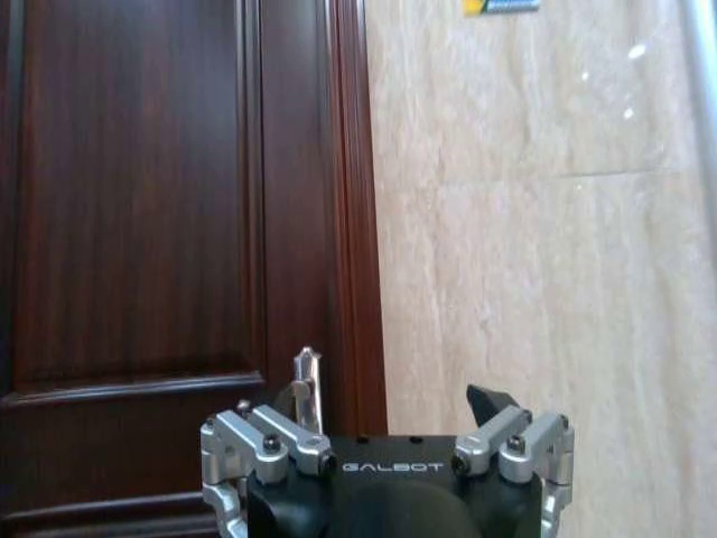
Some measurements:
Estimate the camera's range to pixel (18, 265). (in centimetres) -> Close to 61.4 cm.
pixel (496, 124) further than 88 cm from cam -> Nope.
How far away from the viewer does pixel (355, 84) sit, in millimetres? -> Around 529 mm.
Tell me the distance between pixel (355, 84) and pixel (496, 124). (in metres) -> Around 0.221 m, point to point.
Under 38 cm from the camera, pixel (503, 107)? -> Nope.
